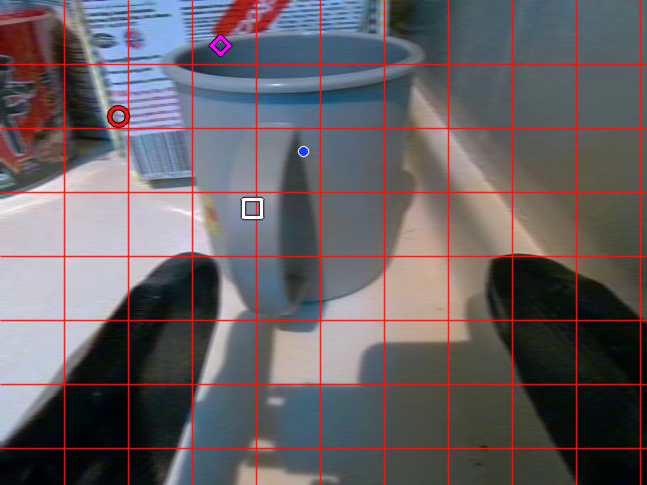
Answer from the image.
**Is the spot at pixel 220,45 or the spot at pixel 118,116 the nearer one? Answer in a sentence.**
It looks like the spot at pixel 220,45 is nearer.

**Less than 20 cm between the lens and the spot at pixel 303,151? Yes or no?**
yes

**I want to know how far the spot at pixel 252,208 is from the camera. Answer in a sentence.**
It's about 9 cm away.

